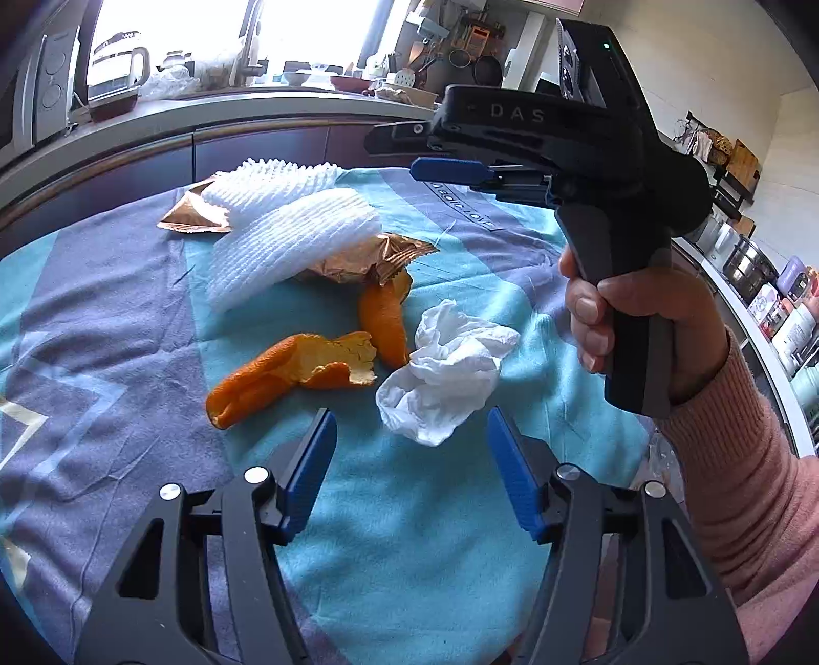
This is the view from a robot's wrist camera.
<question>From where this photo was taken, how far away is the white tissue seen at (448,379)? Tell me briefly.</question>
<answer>Looks like 152 mm.</answer>
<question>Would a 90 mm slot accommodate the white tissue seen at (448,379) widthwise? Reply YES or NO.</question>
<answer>YES</answer>
